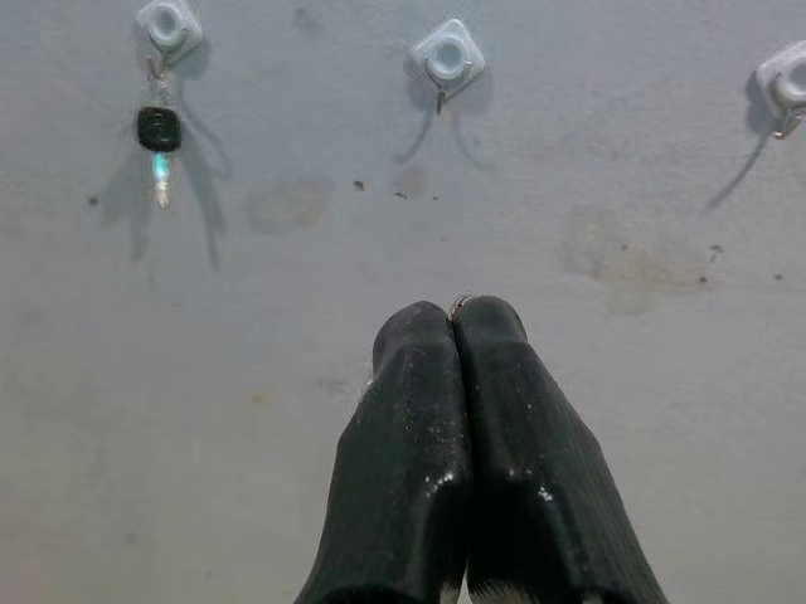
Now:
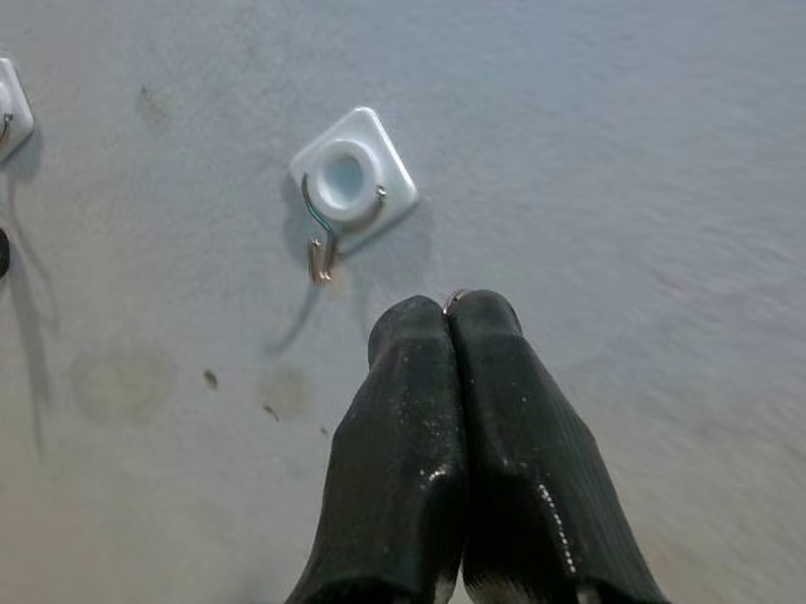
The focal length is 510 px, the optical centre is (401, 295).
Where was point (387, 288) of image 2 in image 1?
[471, 114]
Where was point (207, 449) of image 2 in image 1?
[358, 227]
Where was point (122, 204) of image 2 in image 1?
[285, 85]
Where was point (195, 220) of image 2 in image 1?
[344, 90]
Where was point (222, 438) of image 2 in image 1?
[368, 218]
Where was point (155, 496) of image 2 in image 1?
[320, 267]
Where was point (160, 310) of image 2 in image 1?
[319, 149]
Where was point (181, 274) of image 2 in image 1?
[335, 125]
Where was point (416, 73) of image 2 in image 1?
[482, 3]
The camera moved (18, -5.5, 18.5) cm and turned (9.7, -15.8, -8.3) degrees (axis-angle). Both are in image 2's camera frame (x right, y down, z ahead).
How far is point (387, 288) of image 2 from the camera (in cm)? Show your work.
Same point in image 1: (471, 114)
Lens distortion: small
Without the rotation = (471, 114) rotated by (-9.7, 15.8, 8.3) degrees = (638, 218)
Disparity in x = 638 - 387 = 251 px
Pixels from centre = 638 - 401 = 237 px
Depth = (focal length × move right - pixels from centre × move ahead) / disparity = (510 × 18 - 237 × 18.5) / 251 = (9180 - 4384.5) / 251 = 4795.5 / 251 = 19.1 cm
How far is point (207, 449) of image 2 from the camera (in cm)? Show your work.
Same point in image 1: (358, 227)
Lens distortion: small
Without the rotation = (358, 227) rotated by (-9.7, 15.8, 8.3) degrees = (504, 318)
Disparity in x = 504 - 207 = 297 px
Pixels from centre = 504 - 401 = 103 px
Depth = (focal length × move right - pixels from centre × move ahead) / disparity = (510 × 18 - 103 × 18.5) / 297 = (9180 - 1905.5) / 297 = 7274.5 / 297 = 24.5 cm
